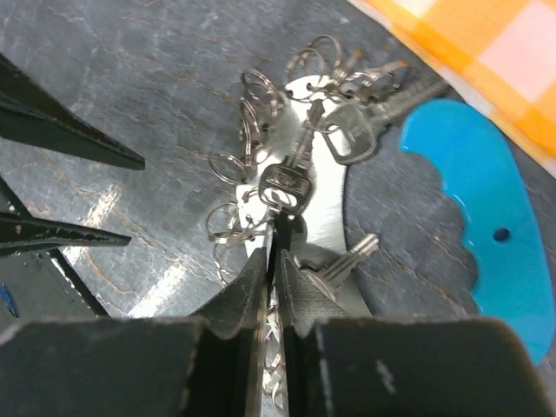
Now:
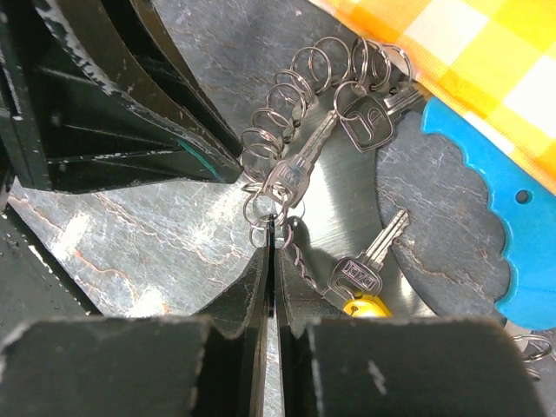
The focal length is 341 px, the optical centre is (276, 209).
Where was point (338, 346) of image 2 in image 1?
on the gripper
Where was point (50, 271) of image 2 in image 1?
[72, 286]
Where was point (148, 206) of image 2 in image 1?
[170, 230]
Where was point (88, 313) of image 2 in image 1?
hidden
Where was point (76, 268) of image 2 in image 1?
[98, 285]
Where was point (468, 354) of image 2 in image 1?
on the gripper
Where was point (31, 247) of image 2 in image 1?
[53, 260]
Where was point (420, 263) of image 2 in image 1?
hidden
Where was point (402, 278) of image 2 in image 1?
hidden
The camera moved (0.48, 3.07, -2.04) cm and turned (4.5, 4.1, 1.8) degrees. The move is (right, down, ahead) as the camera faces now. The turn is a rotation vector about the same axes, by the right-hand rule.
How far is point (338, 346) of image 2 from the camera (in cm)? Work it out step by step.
Match in image 1: it moves with the camera, so can't triangulate
Depth ≈ 4.0 cm
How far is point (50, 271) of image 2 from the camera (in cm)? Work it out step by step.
Match in image 1: (72, 286)
Lens distortion: small
With the camera's turn undone = (72, 286) rotated by (-4.5, -4.1, -1.8) degrees = (35, 326)
Disparity in y = 326 - 271 = 55 px
Pixels from centre = 326 - 209 = 117 px
Depth = (focal length * move down - pixels from centre * move ahead) / disparity = (341 * 3.07 - 117 * (-2.04)) / 55 = (1046.87 - (-238.68)) / 55 = 1285.55 / 55 = 23.4 cm
